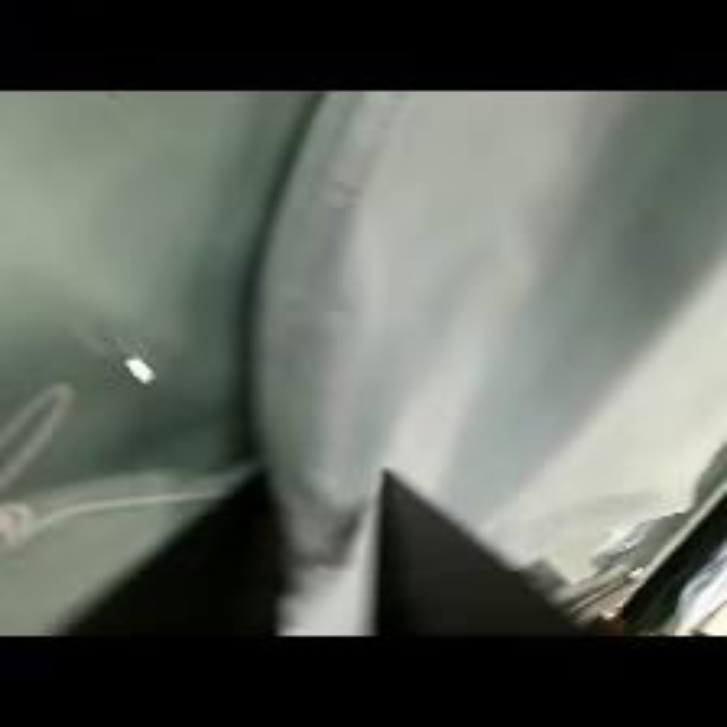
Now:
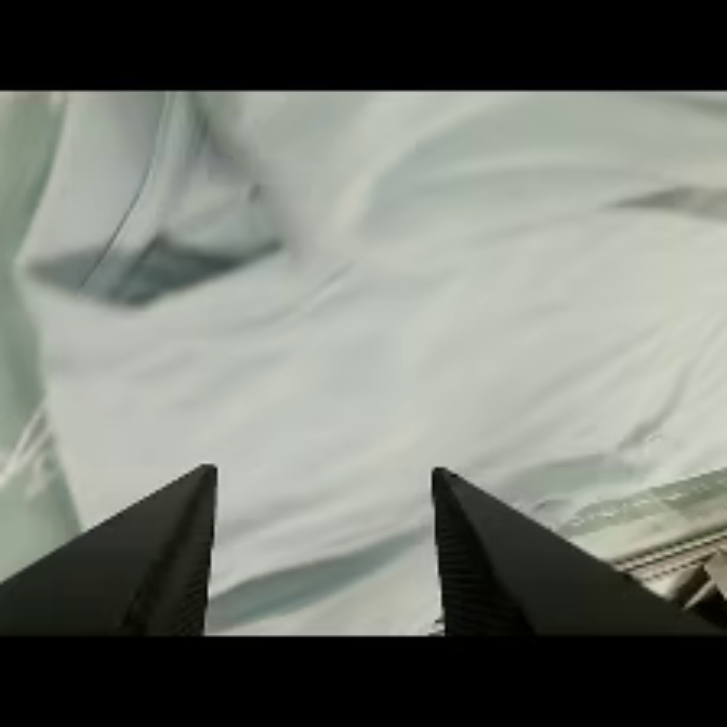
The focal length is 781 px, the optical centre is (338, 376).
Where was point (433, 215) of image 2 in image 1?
[557, 223]
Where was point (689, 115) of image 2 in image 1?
out of view
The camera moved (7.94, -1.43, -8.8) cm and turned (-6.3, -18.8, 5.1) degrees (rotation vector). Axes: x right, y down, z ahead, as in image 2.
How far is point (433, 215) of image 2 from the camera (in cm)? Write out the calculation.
Match in image 1: (557, 223)
Lens distortion: small
With the camera's turn undone = (557, 223) rotated by (6.3, 18.8, -5.1) degrees = (864, 61)
Shift in x = 864 - 433 = 431 px
Pixels from centre = 864 - 338 = 526 px
Depth = (focal length · move right - pixels from centre · move ahead) / shift = (781 · 7.94 - 526 · (-8.8)) / 431 = (6201.14 - (-4628.8)) / 431 = 10829.94 / 431 = 25.1 cm
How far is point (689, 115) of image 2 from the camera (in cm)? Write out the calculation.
Match in image 1: out of view, so can't triangulate
Depth by eye ≈ 27.7 cm
